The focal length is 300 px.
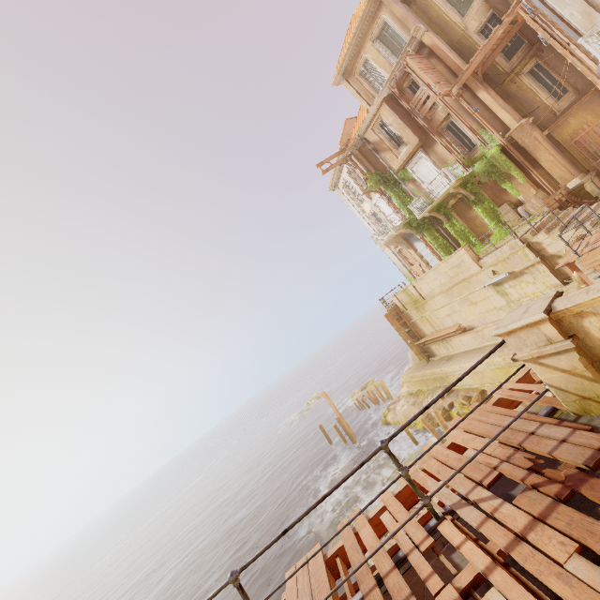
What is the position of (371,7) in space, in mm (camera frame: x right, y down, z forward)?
(4561, -18631, 19078)

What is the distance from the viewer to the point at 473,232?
2105 cm

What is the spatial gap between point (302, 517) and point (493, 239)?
2155cm

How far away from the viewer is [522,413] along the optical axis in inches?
137

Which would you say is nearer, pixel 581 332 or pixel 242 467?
pixel 581 332

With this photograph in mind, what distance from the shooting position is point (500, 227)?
1914 cm

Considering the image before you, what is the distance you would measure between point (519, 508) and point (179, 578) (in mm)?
39720

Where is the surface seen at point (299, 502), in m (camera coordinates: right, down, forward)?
(-0.04, 17.97, 26.69)

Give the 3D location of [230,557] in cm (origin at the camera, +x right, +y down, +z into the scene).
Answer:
(-610, 2248, 2620)

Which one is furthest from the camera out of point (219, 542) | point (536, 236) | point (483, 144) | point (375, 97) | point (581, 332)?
point (219, 542)

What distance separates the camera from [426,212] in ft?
68.6

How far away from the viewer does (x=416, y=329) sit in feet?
76.5

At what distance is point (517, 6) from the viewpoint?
1409 cm

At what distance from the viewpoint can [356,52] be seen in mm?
21109

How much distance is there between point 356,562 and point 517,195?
2106 cm

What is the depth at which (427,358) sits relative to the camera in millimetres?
23406

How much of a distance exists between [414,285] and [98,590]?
224 feet

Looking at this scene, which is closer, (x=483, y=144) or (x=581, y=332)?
(x=581, y=332)

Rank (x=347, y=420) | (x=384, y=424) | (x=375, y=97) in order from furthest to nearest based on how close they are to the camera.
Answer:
(x=347, y=420) > (x=384, y=424) > (x=375, y=97)

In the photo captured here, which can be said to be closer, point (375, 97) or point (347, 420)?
point (375, 97)

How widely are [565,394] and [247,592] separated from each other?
82.9 feet

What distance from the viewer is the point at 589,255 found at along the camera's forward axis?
932cm

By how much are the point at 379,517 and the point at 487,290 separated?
15921 millimetres
